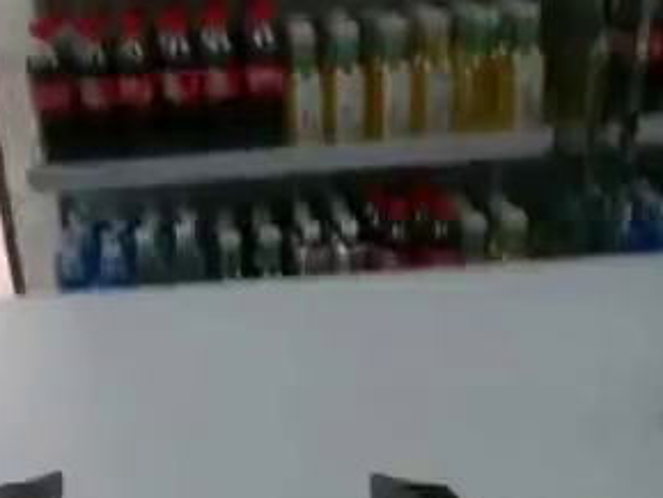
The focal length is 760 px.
How much distance separates the camera from pixel <3, 340> in meters?
0.50 metres.

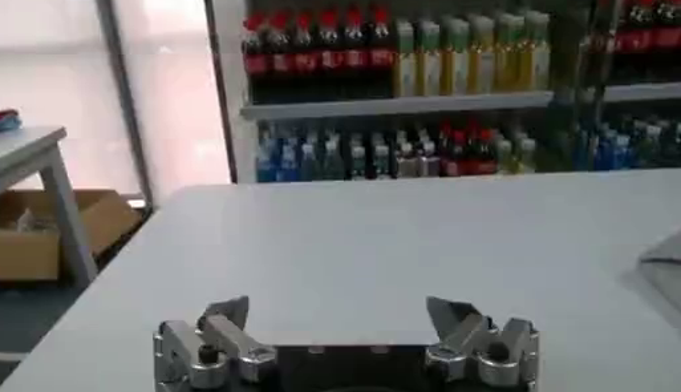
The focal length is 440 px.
How much distance separates the camera from pixel <238, 223> in meters?
0.49 metres.

